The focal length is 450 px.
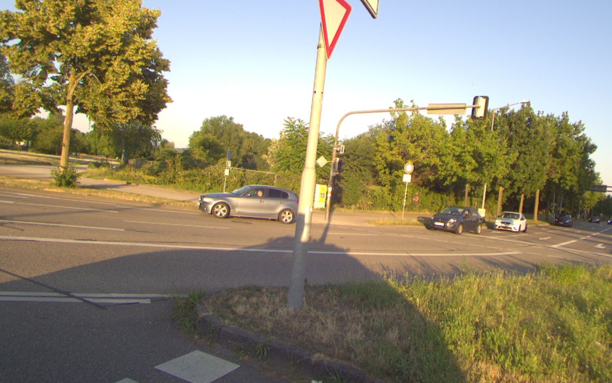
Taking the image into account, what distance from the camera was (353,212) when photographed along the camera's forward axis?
97.7ft

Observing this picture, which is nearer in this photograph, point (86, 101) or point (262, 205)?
point (262, 205)

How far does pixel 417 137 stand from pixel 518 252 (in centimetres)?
1741

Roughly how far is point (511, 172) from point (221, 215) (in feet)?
105

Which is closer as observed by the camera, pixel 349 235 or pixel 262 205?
pixel 349 235

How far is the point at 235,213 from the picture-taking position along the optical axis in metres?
17.1

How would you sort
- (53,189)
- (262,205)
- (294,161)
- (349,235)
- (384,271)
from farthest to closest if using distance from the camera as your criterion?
1. (294,161)
2. (53,189)
3. (262,205)
4. (349,235)
5. (384,271)

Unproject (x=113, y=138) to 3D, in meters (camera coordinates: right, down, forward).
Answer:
(-20.33, -5.43, 48.04)

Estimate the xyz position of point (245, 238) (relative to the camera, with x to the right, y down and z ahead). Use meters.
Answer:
(-1.60, 1.22, 11.95)

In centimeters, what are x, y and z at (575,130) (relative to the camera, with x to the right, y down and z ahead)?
(3386, -733, 5463)

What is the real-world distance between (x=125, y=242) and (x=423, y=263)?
22.3ft

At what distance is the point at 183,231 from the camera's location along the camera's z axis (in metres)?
12.0

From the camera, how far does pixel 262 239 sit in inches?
483

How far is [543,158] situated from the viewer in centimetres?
4756

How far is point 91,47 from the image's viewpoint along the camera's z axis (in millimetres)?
17991

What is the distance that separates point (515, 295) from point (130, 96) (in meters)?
17.9

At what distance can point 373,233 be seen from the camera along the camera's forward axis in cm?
1885

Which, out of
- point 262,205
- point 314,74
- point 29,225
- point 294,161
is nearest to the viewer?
point 314,74

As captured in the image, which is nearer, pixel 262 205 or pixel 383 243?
pixel 383 243

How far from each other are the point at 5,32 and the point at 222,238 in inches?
579

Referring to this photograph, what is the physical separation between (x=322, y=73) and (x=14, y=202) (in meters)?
12.9

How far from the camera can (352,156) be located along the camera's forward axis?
3177 cm

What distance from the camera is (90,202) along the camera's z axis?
17585 millimetres
